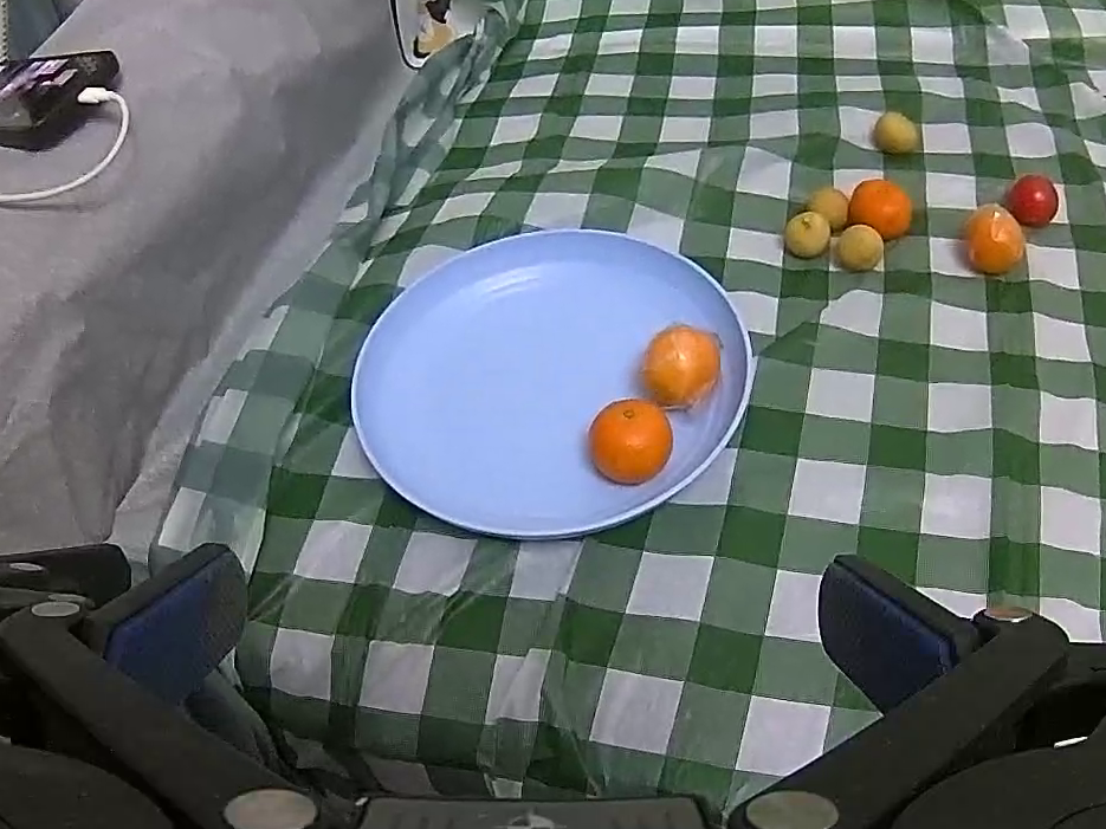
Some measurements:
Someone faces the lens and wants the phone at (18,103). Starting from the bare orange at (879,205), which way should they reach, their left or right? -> Right.
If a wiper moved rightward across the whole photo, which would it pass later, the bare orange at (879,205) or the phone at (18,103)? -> The bare orange.
